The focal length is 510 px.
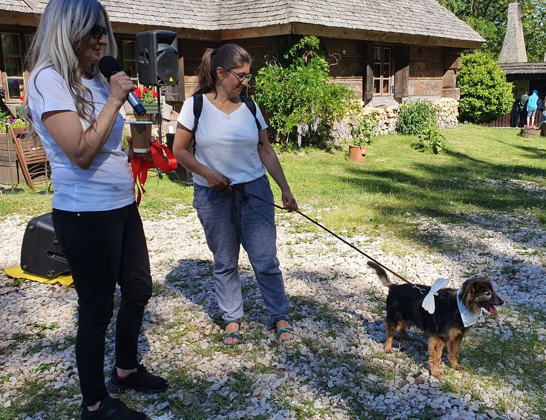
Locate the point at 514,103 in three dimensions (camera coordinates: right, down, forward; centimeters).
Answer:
(1141, -505, 2390)

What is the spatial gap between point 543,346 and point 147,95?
1071 cm

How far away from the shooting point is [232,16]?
42.9ft

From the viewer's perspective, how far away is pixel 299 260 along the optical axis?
5526 mm

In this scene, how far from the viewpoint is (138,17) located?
11971mm

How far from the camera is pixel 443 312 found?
3209mm

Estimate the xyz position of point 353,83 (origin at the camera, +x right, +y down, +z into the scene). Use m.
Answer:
(2.39, -3.75, 15.05)

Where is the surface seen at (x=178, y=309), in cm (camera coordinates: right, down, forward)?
(-81, 85, 440)

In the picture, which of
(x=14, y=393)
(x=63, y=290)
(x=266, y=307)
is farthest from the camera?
(x=63, y=290)

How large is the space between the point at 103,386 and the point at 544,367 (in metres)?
2.80

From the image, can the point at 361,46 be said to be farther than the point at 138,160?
Yes

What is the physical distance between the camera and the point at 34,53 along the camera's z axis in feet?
7.47

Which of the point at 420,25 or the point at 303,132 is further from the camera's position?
the point at 420,25

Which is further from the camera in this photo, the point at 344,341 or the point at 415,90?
the point at 415,90

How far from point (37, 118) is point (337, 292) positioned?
10.5 feet

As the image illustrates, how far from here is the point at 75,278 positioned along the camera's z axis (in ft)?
7.91

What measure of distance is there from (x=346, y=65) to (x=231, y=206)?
1230 cm

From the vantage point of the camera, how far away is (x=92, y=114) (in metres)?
2.30

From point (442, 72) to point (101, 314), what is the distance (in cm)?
1862

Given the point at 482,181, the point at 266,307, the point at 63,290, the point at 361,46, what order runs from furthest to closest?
the point at 361,46 → the point at 482,181 → the point at 63,290 → the point at 266,307

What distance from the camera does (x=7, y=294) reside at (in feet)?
15.5

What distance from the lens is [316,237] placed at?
6282mm

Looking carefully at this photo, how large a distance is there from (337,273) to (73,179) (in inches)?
132
